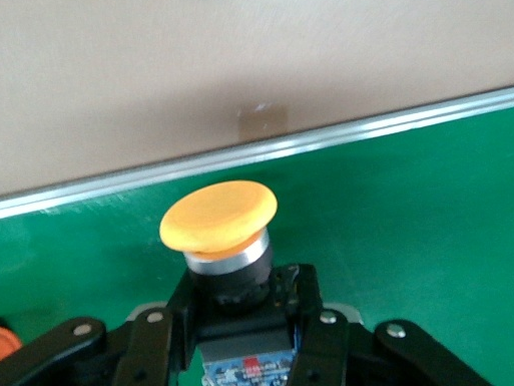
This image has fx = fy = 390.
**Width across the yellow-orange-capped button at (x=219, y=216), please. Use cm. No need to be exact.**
roughly 4 centimeters

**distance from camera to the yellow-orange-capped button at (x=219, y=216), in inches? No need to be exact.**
roughly 5 inches

